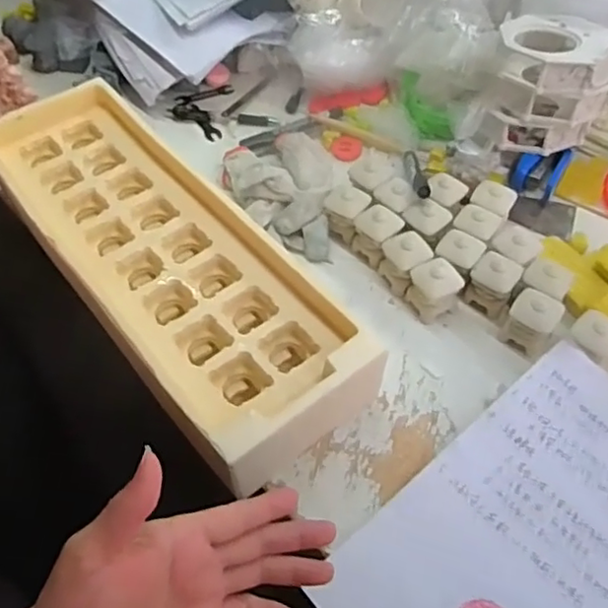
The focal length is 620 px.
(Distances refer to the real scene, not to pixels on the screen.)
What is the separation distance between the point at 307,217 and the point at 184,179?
13.1 centimetres

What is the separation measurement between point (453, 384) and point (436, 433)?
0.05 metres

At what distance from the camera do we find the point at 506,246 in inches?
23.71

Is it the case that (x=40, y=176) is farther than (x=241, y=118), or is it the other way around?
(x=241, y=118)

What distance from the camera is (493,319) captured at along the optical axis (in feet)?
1.95

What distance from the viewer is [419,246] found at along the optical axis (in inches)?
23.55

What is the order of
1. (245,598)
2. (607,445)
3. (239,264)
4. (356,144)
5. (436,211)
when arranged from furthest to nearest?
(356,144)
(436,211)
(239,264)
(607,445)
(245,598)

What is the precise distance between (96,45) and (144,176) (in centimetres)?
27.9

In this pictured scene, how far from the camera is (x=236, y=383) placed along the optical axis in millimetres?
528

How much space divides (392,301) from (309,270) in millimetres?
91

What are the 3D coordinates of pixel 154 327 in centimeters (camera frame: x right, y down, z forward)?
(-12.8, 2.0, 52.4)

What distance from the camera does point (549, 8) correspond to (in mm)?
719

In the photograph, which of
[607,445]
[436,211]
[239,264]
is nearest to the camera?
[607,445]

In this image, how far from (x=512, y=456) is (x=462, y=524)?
70mm

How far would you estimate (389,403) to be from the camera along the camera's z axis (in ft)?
1.79

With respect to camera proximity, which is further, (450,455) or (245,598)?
(450,455)

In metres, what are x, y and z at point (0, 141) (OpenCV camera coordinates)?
(-0.324, -0.173, 0.657)

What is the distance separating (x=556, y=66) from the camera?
623 mm

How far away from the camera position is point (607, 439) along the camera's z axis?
0.50 metres

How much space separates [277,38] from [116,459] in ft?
1.93

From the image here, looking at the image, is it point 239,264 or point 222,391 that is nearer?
point 222,391

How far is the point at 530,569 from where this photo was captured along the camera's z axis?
0.46m

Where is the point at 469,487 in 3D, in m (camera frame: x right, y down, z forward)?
(0.132, 0.146, 0.489)
